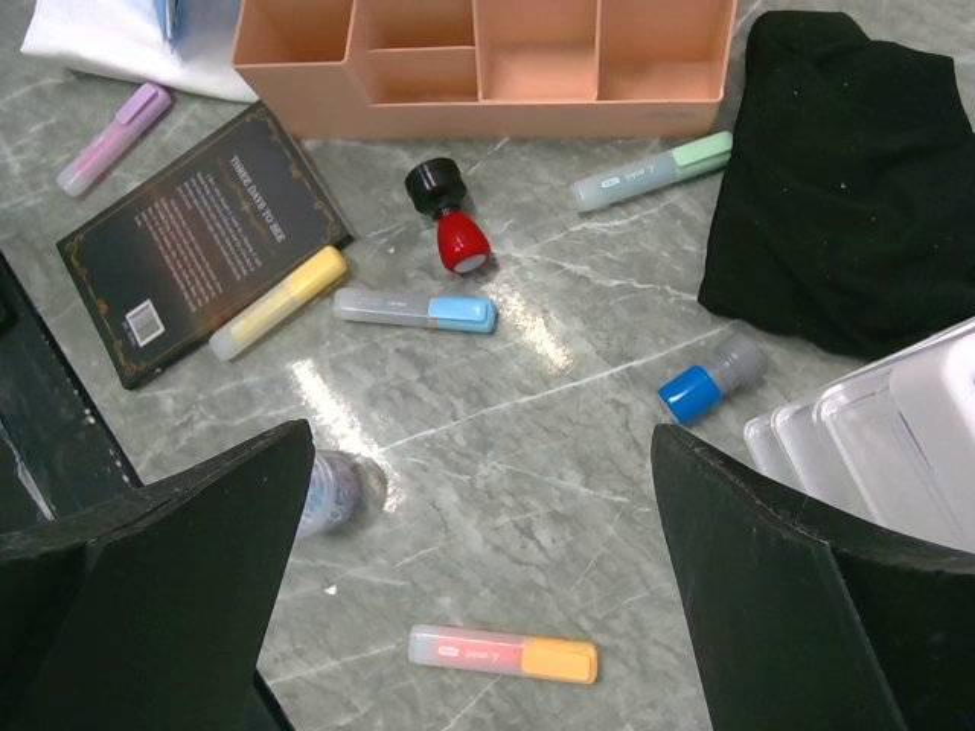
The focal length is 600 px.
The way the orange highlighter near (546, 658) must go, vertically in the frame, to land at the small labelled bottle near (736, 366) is up.
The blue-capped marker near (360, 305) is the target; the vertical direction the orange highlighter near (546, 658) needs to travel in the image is up.
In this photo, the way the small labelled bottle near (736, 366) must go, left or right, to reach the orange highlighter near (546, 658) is left.
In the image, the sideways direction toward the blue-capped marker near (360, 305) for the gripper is left.
